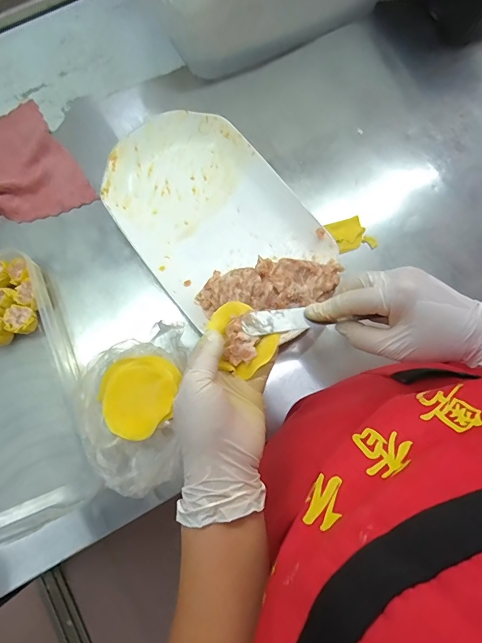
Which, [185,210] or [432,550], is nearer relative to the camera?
[432,550]

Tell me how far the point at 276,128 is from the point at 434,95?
0.244 metres

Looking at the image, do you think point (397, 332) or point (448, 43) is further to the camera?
point (448, 43)

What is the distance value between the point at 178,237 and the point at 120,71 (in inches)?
11.72

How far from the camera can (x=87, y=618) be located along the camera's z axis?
3.787 feet

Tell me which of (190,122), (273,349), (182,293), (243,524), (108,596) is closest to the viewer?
(243,524)

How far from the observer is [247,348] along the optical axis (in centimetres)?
34.5

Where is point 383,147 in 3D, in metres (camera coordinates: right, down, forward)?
(0.205, -0.251, 0.558)

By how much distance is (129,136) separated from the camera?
20.31 inches

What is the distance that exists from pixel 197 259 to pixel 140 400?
19.4 cm

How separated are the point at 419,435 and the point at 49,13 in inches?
31.95

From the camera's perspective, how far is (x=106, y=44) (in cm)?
59.4

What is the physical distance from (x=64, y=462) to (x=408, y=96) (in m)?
0.676

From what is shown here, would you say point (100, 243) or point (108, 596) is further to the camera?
point (108, 596)

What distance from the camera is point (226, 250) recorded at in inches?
19.82

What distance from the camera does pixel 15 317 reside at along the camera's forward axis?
1.507ft

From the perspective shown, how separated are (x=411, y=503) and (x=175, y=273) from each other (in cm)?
36.5

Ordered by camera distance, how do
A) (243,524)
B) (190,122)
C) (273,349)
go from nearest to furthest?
(243,524) < (273,349) < (190,122)

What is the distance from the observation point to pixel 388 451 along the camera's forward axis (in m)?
0.274

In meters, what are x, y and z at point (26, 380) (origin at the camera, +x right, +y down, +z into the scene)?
(-0.260, 0.072, 0.470)

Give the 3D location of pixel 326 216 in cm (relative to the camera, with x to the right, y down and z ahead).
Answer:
(11.7, -14.3, 52.9)

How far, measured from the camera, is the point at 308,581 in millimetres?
202

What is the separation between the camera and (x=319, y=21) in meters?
0.597
